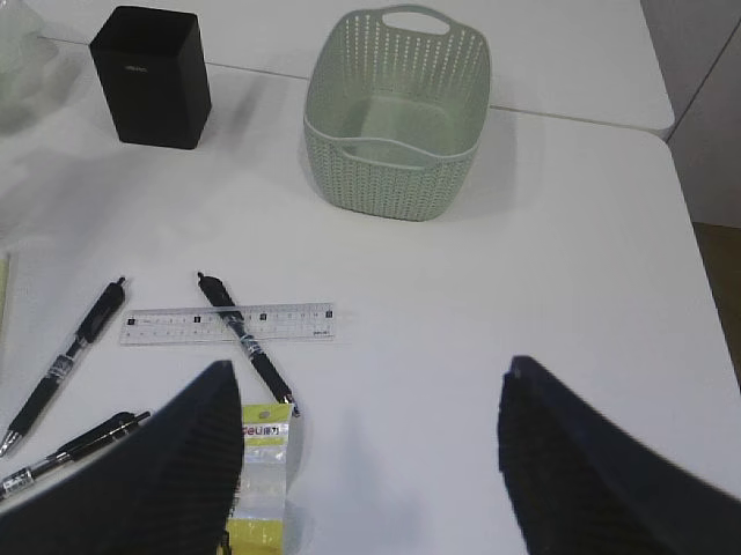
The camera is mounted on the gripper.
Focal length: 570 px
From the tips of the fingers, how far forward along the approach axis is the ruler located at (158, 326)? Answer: Still 27.7 centimeters.
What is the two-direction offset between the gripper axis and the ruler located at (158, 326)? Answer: It's 15.4 centimeters to the left and 15.6 centimeters down in the gripper's frame.
